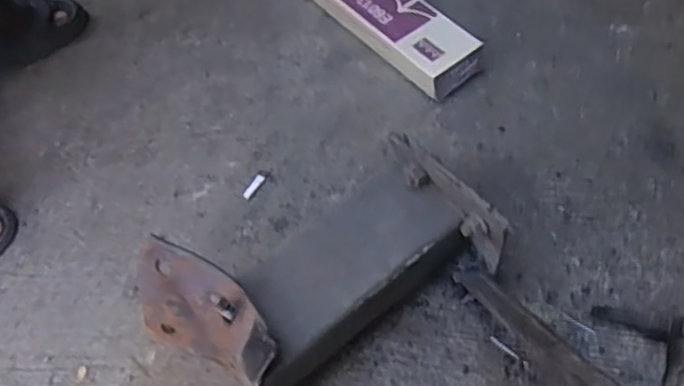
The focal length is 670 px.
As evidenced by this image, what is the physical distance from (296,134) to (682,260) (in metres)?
0.44

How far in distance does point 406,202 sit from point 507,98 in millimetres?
234

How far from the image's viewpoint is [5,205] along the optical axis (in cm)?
82.9

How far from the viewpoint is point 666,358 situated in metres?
0.60

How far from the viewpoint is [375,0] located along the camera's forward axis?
83.2 centimetres

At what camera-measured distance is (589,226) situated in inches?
26.91

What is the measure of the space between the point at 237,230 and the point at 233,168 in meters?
0.08

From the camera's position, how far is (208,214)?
2.480ft

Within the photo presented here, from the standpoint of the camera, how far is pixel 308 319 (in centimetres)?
56.9

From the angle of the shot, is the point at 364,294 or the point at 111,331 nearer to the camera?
the point at 364,294

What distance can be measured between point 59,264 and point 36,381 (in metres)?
0.13

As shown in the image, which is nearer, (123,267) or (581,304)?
(581,304)

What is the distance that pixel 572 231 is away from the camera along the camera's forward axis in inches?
26.91

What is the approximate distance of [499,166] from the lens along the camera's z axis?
726mm

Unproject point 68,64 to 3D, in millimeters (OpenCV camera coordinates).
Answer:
(-381, -180, 972)

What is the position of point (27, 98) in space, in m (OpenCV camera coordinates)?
(-0.421, -0.128, 0.939)

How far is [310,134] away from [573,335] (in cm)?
36.5

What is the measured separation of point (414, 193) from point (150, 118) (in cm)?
39.9

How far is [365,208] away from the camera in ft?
2.10

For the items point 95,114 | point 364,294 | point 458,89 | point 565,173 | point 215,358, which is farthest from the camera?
point 95,114

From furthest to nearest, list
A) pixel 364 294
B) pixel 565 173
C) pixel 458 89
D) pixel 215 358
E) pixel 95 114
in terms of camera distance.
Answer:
pixel 95 114 > pixel 458 89 > pixel 565 173 > pixel 215 358 > pixel 364 294

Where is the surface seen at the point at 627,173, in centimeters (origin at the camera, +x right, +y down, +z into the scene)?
(31.1, -2.1, 71.0)
